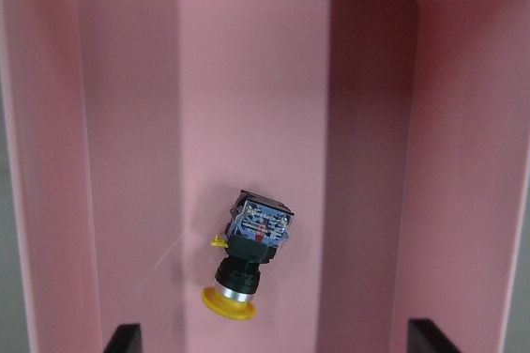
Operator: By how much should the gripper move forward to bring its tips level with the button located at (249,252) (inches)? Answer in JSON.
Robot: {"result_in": 5}
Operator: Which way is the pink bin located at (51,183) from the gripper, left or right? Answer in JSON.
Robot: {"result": "left"}
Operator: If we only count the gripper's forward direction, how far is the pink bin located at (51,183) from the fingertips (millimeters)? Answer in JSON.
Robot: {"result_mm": 64}
